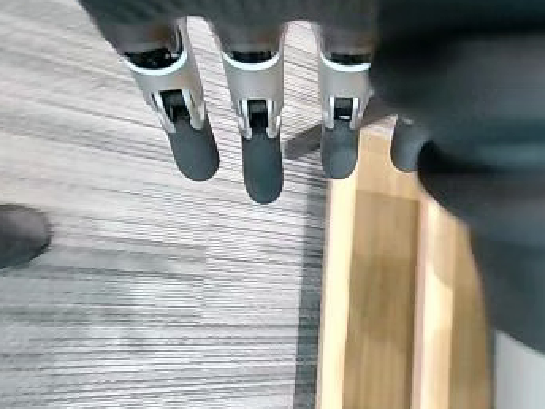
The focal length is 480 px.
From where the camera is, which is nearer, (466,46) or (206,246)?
(466,46)

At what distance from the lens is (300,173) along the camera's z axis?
0.67m

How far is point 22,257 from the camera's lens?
504 millimetres

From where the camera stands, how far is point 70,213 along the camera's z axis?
1.783 feet

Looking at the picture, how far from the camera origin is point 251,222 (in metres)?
0.64

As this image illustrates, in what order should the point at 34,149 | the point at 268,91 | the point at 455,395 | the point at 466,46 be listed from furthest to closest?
the point at 34,149 → the point at 455,395 → the point at 268,91 → the point at 466,46

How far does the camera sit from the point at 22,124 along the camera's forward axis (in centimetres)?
53.5

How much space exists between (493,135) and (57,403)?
1.890 ft

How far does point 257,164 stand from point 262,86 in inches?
1.61

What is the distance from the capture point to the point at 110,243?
556mm

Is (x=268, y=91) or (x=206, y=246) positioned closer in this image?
(x=268, y=91)

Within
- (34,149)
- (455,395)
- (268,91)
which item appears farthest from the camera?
(34,149)

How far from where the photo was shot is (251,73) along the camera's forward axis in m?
0.13

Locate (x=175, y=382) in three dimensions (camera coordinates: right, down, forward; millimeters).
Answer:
(-117, 216, 571)

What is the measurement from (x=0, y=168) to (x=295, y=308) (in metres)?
0.38

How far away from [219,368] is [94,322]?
0.16m

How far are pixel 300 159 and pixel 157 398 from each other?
36.2 centimetres

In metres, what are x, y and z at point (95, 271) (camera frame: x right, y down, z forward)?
(-0.195, 0.076, 0.547)

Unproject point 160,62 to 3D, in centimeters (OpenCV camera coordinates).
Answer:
(-2.5, -3.2, 11.6)

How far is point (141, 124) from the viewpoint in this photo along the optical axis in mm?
585

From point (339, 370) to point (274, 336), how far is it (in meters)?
0.11

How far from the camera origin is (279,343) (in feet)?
2.08

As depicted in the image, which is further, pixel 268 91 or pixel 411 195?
pixel 411 195
